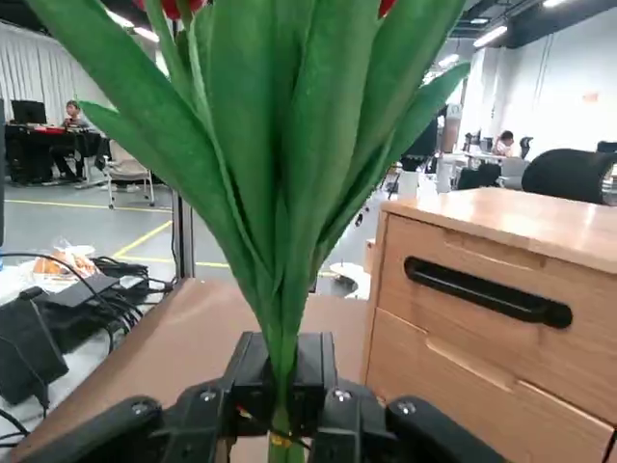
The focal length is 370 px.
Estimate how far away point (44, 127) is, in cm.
556.0
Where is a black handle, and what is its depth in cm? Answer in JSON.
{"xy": [487, 292], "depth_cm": 41.6}
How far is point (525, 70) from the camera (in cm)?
637.0
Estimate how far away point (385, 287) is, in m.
0.560
